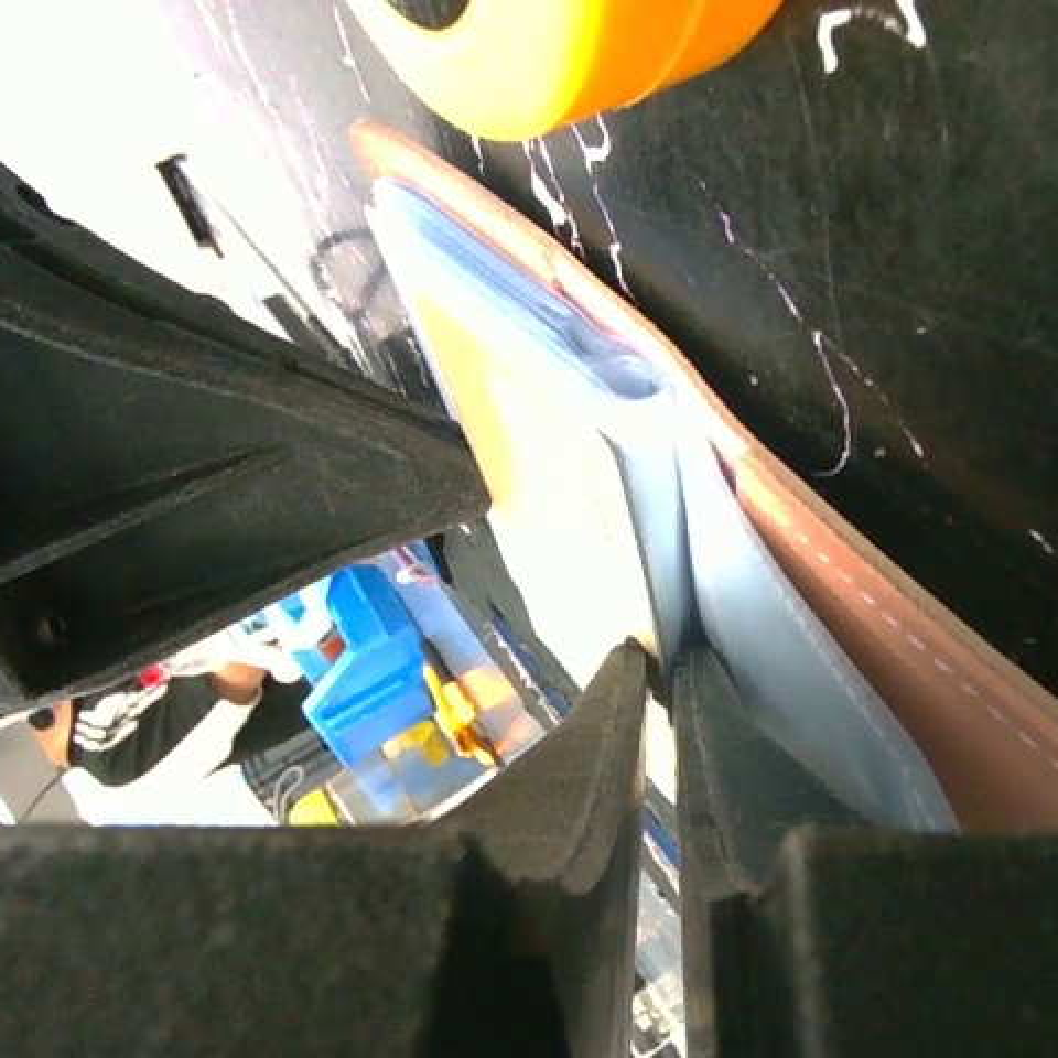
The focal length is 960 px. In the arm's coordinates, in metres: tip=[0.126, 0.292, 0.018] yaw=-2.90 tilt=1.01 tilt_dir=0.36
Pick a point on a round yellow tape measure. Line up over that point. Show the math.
Round yellow tape measure: at (530, 65)
Spot straight below the gripper: (708, 632)
Offset right in the image ≈ 0.005 m, ignoring height (the point only appears left of the landing spot because of the viewpoint)
Offset up in the image ≈ 0.102 m
Image right, in the arm's axes = (cos(yaw), sin(yaw)) = (cos(-2.90), sin(-2.90)) = (-0.971, -0.239)
Image up, in the arm's axes = (-sin(yaw), cos(yaw)) = (0.239, -0.971)
Move = offset right * image right + offset up * image up = 0.005 * (-0.971, -0.239) + 0.102 * (0.239, -0.971) = (0.020, -0.100) m
New position = tip + move = (0.126, 0.292) + (0.020, -0.100) = (0.146, 0.192) m
Distance to move = sqrt(0.020^2 + (-0.100)^2) = 0.102 m
Lined up already (within 0.02 m)? 0.102 >= 0.02, so no
